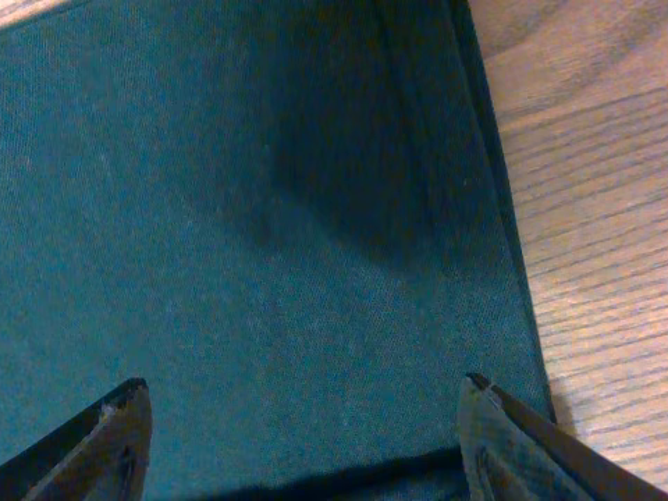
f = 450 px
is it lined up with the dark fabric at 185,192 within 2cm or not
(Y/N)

N.

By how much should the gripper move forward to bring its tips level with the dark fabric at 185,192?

About 6.9cm.

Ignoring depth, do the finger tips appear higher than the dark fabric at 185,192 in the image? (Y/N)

N.

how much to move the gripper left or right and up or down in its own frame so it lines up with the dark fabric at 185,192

Left 3.8cm, up 2.6cm.

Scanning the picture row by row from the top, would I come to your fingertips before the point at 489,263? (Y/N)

N.

